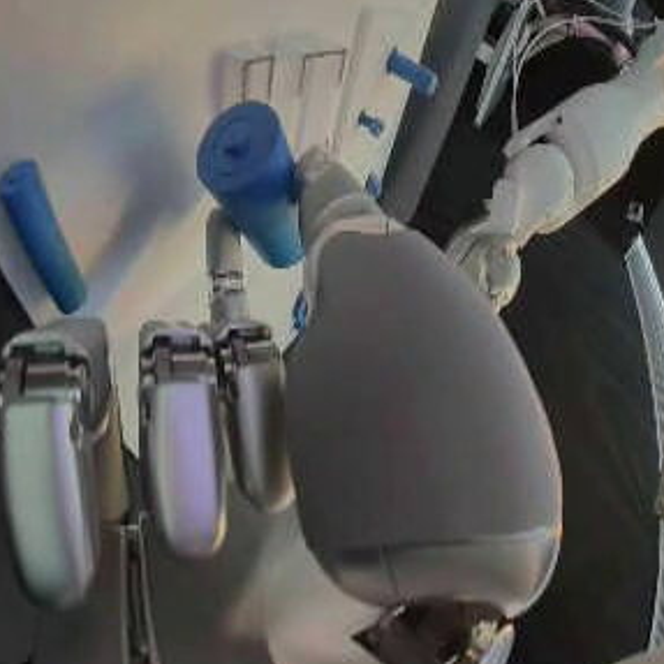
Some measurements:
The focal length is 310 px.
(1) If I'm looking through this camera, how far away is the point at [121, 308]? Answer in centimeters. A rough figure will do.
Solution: About 14 centimeters
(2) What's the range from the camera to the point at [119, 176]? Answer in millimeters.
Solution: About 101 millimeters
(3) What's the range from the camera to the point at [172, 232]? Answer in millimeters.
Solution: About 143 millimeters
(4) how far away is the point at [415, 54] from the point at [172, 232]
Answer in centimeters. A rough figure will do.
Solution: About 29 centimeters
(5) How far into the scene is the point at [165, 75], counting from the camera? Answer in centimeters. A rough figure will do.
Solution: About 9 centimeters
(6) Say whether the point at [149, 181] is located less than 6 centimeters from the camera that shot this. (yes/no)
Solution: No
